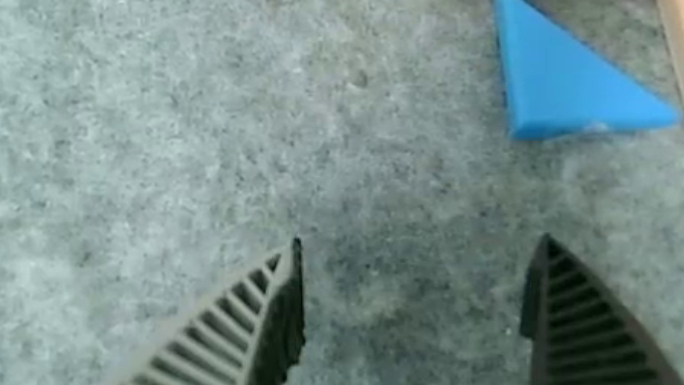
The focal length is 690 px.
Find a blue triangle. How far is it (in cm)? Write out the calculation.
Location: (562, 87)
Edges: (527, 138), (591, 49)
Span in the image = √((591 - 527)² + (138 - 49)²) = 110 px
Real span ≈ 2.4 cm
Depth = focal length · real span / span in the image = 690 · 2.4 / 110 = 15.1 cm
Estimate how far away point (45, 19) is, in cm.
16.3
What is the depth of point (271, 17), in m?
0.162
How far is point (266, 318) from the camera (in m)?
0.108
